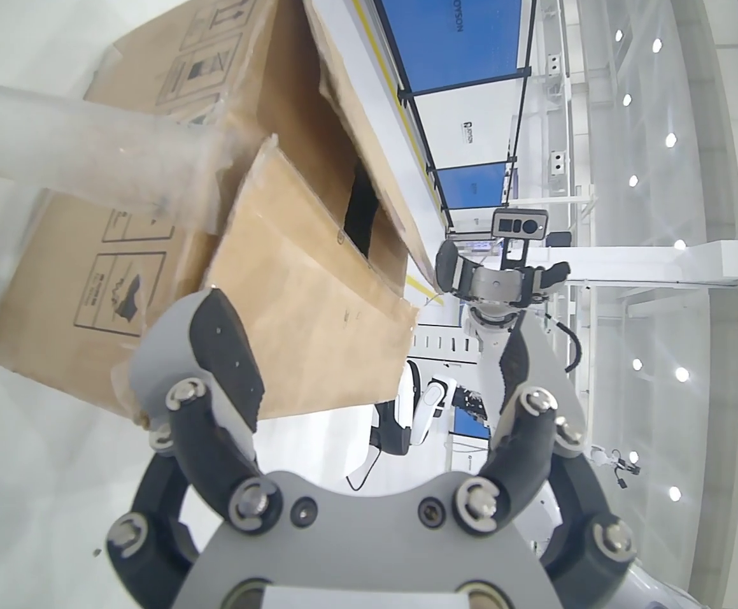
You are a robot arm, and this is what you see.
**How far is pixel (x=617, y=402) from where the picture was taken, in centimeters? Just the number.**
554.6

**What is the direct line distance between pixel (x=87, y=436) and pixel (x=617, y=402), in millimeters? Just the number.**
7445

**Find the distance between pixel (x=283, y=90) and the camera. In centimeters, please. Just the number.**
15.7

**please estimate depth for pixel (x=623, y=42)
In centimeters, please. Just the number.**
500.0

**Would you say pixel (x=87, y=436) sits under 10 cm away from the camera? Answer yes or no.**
No

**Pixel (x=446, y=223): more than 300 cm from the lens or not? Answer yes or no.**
Yes

